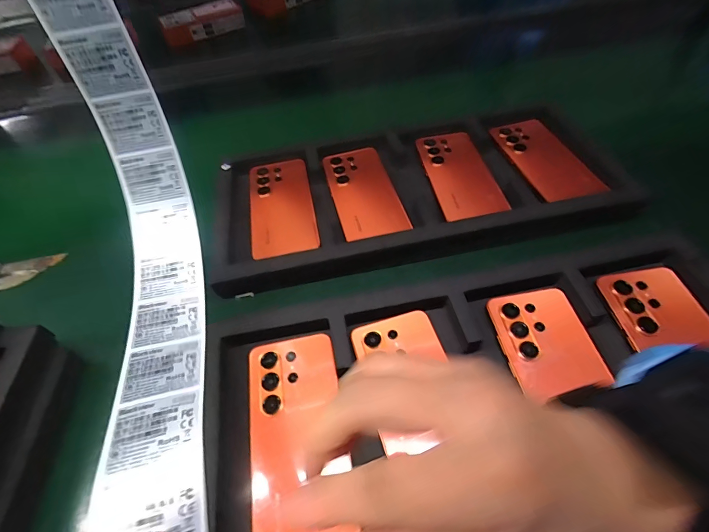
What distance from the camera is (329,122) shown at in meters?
2.137

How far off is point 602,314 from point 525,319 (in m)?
0.070

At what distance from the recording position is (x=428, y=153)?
486 millimetres

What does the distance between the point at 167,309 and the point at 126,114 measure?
5.35 inches

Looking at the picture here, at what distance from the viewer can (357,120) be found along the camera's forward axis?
2.054 m

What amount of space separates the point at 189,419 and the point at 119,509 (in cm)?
4.2

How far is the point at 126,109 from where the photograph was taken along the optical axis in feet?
0.799

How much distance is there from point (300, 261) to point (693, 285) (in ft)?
1.266

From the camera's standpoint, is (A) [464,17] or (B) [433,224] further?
(A) [464,17]

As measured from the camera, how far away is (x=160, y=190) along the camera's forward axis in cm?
26.4

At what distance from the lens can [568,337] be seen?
328mm

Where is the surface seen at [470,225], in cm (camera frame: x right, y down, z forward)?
(12.7, -4.5, 39.7)

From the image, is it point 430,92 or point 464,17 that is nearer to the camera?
point 464,17

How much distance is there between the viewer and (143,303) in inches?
9.42

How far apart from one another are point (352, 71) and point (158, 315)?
6.334 feet

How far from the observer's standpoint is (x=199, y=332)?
22.6cm

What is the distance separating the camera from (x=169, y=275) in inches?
9.95

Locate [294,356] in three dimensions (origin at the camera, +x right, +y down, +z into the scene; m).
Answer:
(-0.056, 0.084, 0.336)

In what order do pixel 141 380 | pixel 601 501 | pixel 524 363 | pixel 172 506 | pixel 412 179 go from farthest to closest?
pixel 412 179, pixel 524 363, pixel 141 380, pixel 172 506, pixel 601 501

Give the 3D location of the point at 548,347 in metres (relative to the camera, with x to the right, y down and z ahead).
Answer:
(0.173, 0.073, 0.323)

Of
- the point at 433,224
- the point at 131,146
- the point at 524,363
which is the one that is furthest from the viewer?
the point at 433,224

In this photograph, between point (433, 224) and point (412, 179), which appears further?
point (412, 179)

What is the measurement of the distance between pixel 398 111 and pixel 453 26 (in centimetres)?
48.8
